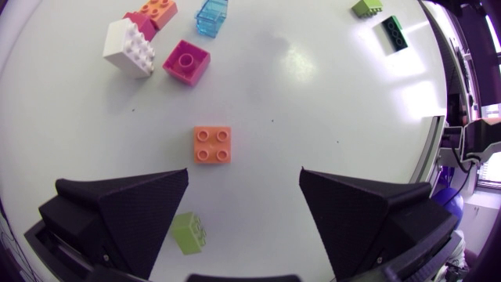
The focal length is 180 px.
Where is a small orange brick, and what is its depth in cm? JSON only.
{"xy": [212, 145], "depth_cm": 14.6}
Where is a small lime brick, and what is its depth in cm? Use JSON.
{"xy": [188, 233], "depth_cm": 12.8}
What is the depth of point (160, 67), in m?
0.16
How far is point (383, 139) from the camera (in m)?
0.20
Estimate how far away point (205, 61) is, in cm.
14.8
